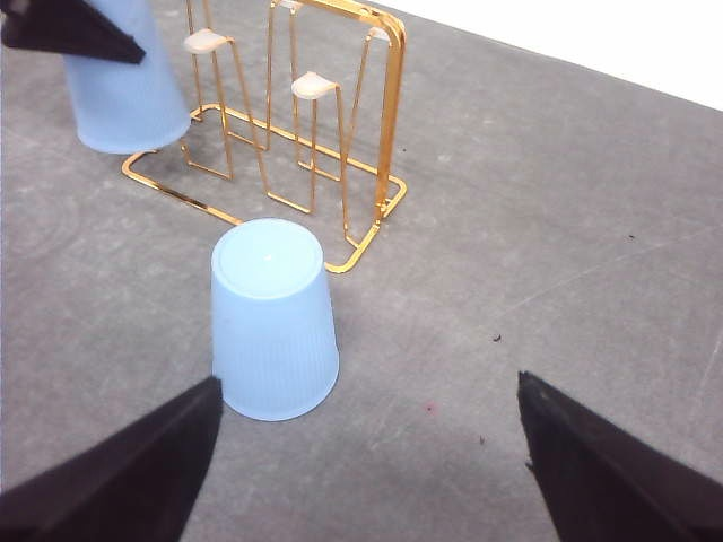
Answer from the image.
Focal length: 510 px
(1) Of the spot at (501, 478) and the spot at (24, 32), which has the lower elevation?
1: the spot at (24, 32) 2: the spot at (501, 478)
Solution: 2
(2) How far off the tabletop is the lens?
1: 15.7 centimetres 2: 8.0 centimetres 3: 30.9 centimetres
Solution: 3
